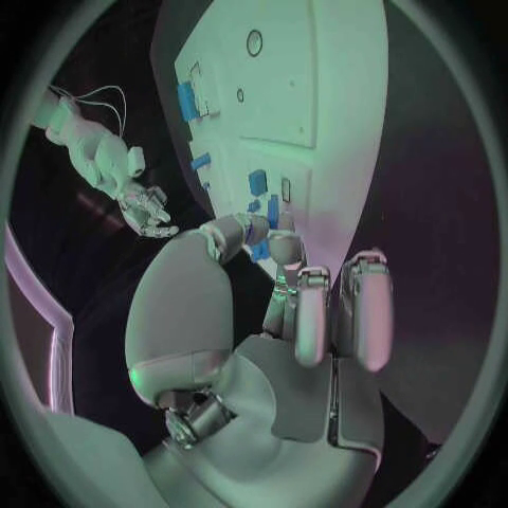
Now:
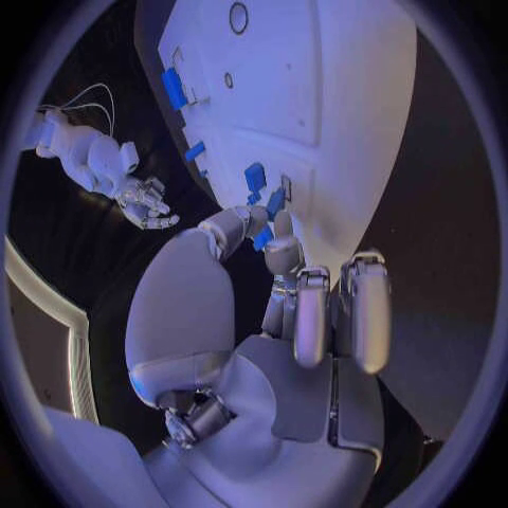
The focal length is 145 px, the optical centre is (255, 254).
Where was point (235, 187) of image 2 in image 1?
[236, 199]
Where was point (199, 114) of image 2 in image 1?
[208, 128]
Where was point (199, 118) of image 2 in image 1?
[207, 132]
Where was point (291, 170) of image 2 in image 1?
[290, 173]
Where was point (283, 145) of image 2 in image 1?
[284, 151]
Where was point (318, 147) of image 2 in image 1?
[314, 149]
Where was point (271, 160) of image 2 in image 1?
[272, 167]
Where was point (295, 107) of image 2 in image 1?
[296, 116]
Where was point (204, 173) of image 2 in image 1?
[206, 185]
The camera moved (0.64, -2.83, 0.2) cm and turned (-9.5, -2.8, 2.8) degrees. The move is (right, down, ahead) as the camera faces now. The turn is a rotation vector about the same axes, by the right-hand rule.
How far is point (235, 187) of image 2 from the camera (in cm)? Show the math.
Match in image 1: (236, 199)
Lens distortion: too large to triangulate
Depth by eye ≈ 23.4 cm
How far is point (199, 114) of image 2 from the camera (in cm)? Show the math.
Match in image 1: (208, 128)
Lens distortion: too large to triangulate
Depth by eye ≈ 18.2 cm
